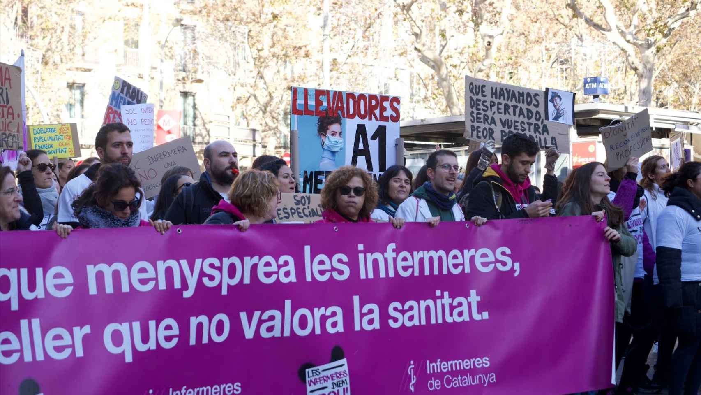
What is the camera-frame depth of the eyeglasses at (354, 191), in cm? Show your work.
Edge pixels: (339, 190), (365, 192)
Actual span across the line of sight ≈ 15.0 cm
Apparent span = sqrt((365 - 339)^2 + (192 - 190)^2) = 26 px
Focal length ≈ 920 px
Depth = focal length * actual span / apparent span = 920 * 15.0 / 26 = 530.8 cm
